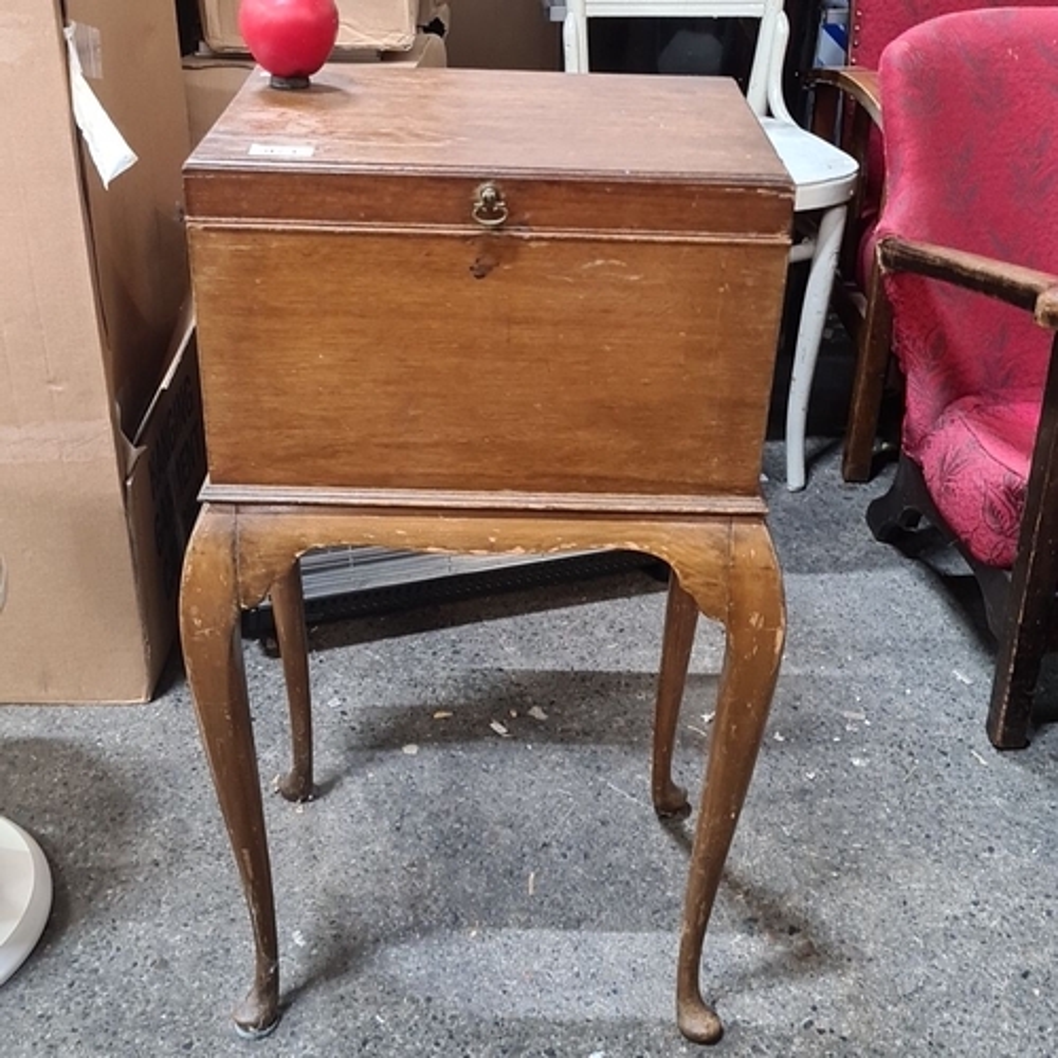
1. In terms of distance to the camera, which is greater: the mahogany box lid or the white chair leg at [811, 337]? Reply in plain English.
When the mahogany box lid and the white chair leg at [811, 337] are compared by camera distance, the farther is the white chair leg.
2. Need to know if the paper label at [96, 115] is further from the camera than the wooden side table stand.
Yes
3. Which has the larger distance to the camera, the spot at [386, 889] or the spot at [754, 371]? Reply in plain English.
Of the pair the spot at [386, 889] and the spot at [754, 371], the one farther out is the spot at [386, 889].
